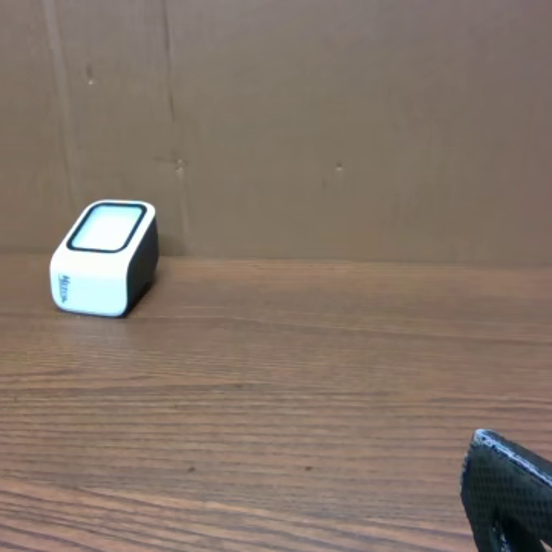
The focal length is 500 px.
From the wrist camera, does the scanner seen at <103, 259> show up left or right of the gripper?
Pretty sure it's left.
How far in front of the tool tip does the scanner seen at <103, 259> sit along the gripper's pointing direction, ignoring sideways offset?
39.4 cm in the pointing direction.
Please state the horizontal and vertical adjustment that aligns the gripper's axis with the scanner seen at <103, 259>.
Move the gripper 12.0 cm to the left and 12.6 cm down.
